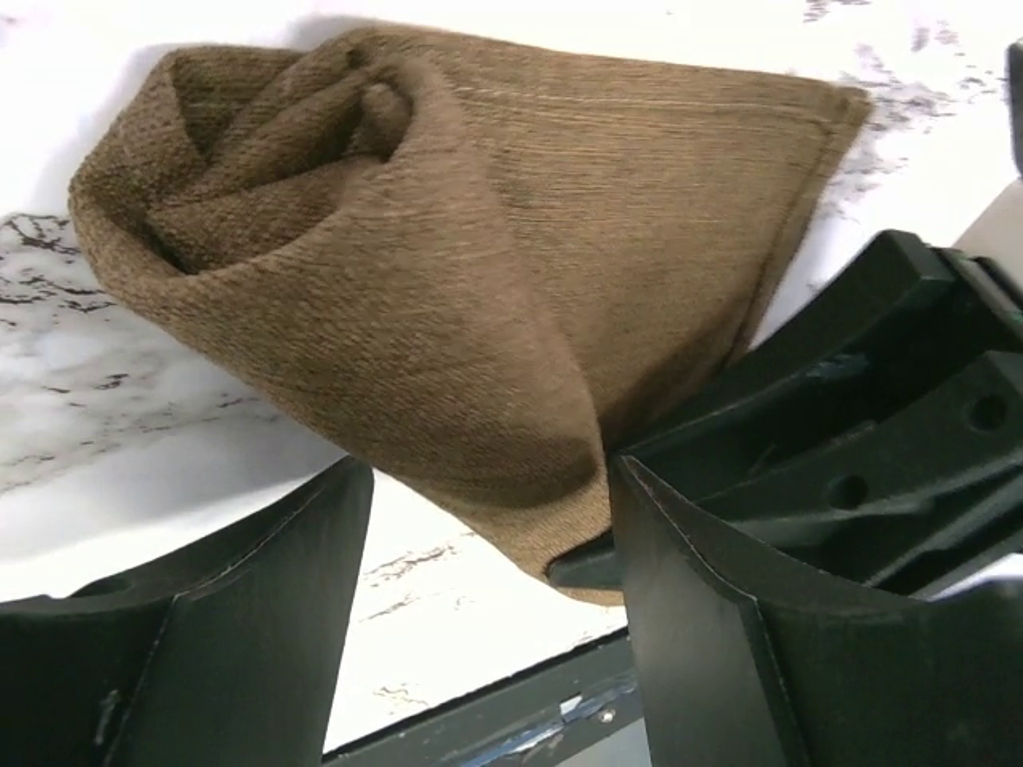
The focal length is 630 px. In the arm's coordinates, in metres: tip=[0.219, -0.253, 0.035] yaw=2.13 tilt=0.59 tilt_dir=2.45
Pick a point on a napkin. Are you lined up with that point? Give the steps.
Napkin: at (448, 272)
Spot straight below the gripper: (488, 470)
Error right in the picture ≈ -0.011 m
Error up in the picture ≈ 0.061 m
Picture right, in the arm's axes = (cos(yaw), sin(yaw)) = (cos(2.13), sin(2.13)) = (-0.531, 0.848)
Picture up, in the arm's axes = (-sin(yaw), cos(yaw)) = (-0.848, -0.531)
Move = error right × picture right + error up × picture up = -0.011 × (-0.531, 0.848) + 0.061 × (-0.848, -0.531) = (-0.046, -0.042) m
Goal = tip + move = (0.219, -0.253) + (-0.046, -0.042) = (0.173, -0.295) m
Length of the move = √((-0.046)² + (-0.042)²) = 0.062 m
Lined up (within 0.02 m)? 0.062 ≥ 0.02, so no
